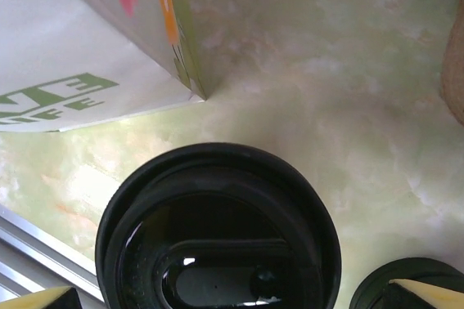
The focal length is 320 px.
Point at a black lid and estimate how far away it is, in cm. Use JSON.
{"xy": [218, 248], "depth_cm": 9.9}
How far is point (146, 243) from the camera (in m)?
0.101
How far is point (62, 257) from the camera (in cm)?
24.2
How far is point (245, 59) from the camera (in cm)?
20.9
